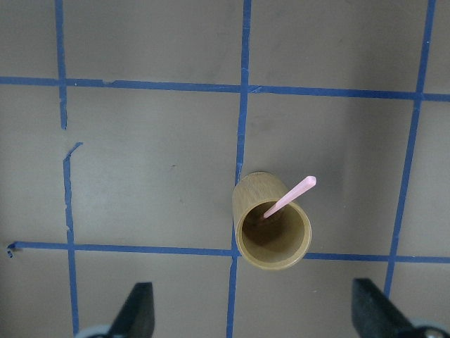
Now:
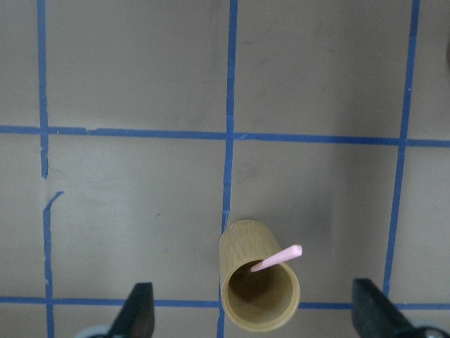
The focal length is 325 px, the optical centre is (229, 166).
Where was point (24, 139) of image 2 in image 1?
[43, 91]
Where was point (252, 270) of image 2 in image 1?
[265, 215]
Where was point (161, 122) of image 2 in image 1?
[176, 74]
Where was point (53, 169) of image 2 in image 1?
[71, 120]
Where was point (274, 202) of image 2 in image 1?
[287, 155]
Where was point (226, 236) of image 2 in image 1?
[239, 186]
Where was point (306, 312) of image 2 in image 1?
[317, 261]
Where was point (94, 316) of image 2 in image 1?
[113, 262]
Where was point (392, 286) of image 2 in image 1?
[401, 239]
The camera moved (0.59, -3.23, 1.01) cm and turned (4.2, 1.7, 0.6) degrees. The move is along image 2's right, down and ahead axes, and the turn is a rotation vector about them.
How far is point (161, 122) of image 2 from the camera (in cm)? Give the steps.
Same point in image 1: (176, 74)
Lens distortion: small
Corrected for the turn = (176, 74) rotated by (-4.2, -1.7, -0.6) degrees = (166, 99)
Shift in y = 99 − 122 = -23 px
Pixels from centre = 99 − 166 = -67 px
Depth = (focal length × move down − pixels from centre × move ahead) / shift = (325 × (-3.23) − (-67) × 1.01) / (-23) = (-1049.75 − (-67.67)) / (-23) = -982.08 / (-23) = 42.7 cm
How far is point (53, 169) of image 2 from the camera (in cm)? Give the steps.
Same point in image 1: (71, 120)
Lens distortion: small
Corrected for the turn = (71, 120) rotated by (-4.2, -1.7, -0.6) degrees = (60, 145)
Shift in y = 145 − 169 = -24 px
Pixels from centre = 145 − 166 = -21 px
Depth = (focal length × move down − pixels from centre × move ahead) / shift = (325 × (-3.23) − (-21) × 1.01) / (-24) = (-1049.75 − (-21.21)) / (-24) = -1028.54 / (-24) = 42.9 cm
